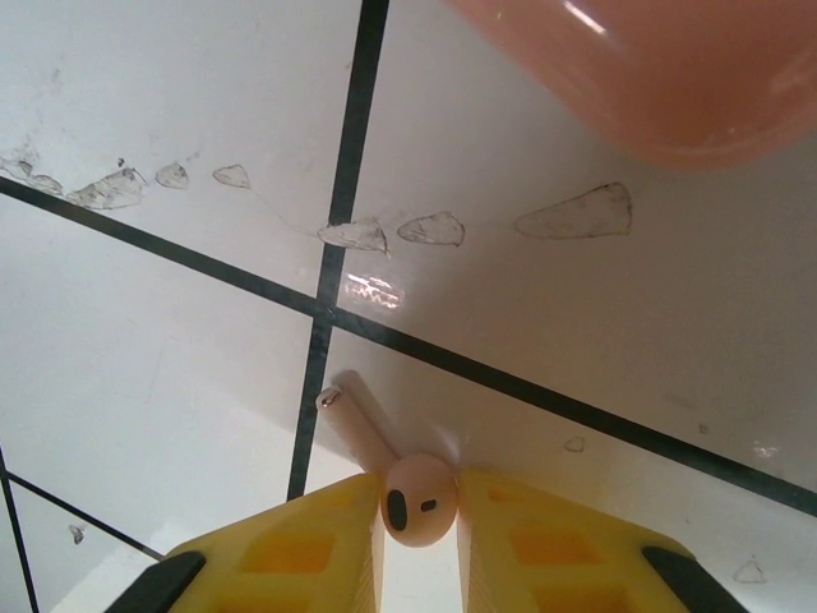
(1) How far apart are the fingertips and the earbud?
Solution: 0.4 cm
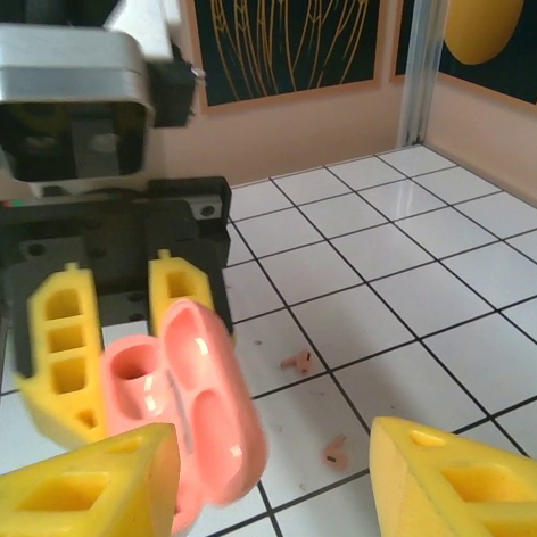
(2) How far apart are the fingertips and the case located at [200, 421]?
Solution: 3.6 cm
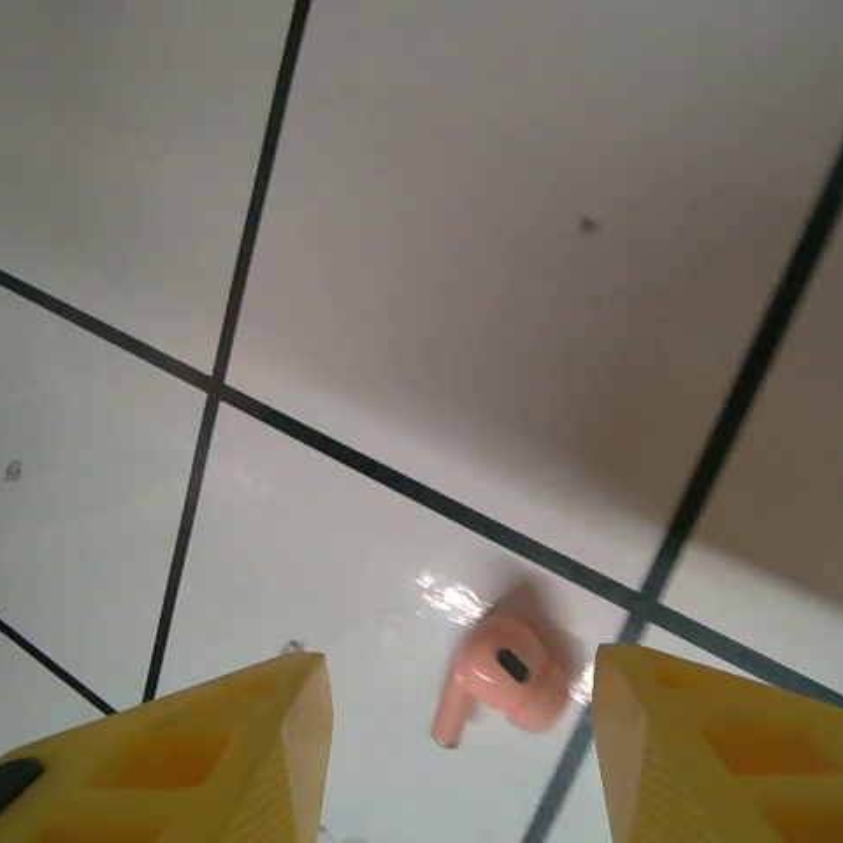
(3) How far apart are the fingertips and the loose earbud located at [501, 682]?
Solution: 2.8 cm
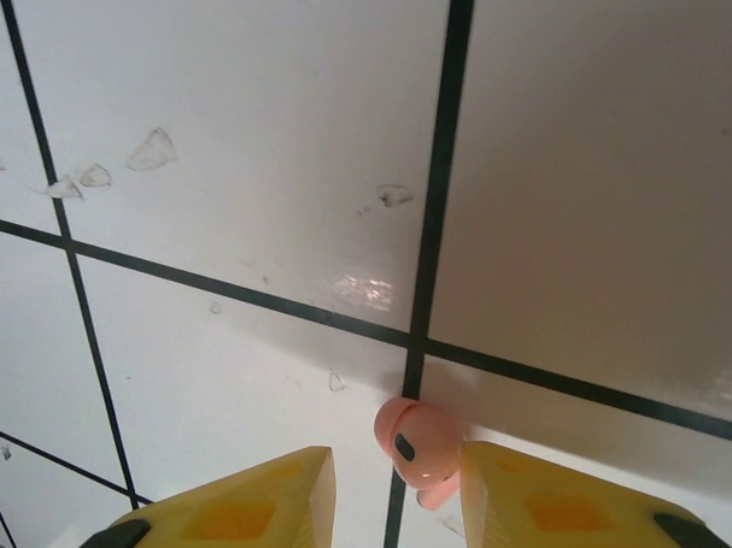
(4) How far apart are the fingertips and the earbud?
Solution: 0.7 cm
